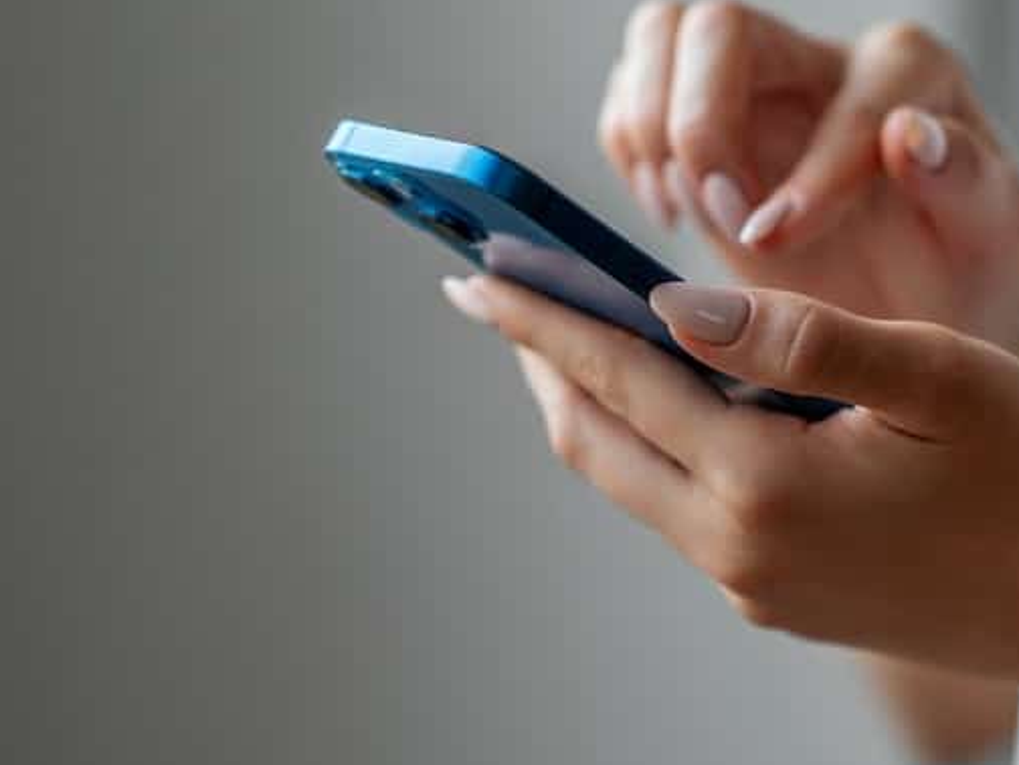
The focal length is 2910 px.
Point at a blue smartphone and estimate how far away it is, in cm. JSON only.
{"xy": [524, 237], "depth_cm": 60.7}
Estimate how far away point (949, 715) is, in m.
0.911
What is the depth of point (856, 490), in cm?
62.6
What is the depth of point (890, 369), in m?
0.588
